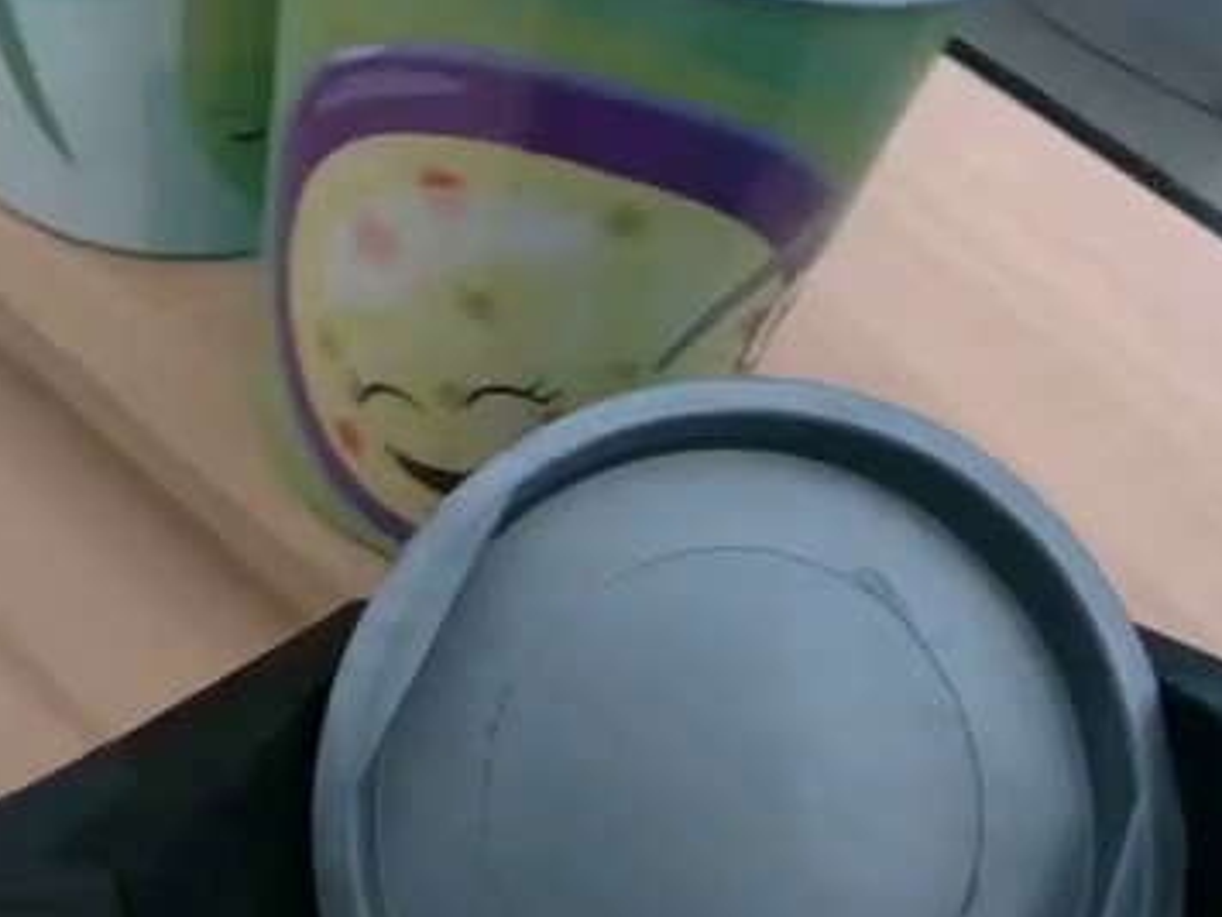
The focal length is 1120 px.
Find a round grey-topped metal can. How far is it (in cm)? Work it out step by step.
Position in the image: (743, 815)
Opposite edges: (327, 721), (1158, 721)
Size in pixels = 1158 − 327 = 831 px
Physical size ≈ 6.2 cm
Depth = focal length × physical size ÷ size in pixels = 1120 × 6.2 ÷ 831 = 8.4 cm
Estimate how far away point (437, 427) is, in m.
0.119
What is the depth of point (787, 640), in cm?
8.4
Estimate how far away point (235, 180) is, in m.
0.154
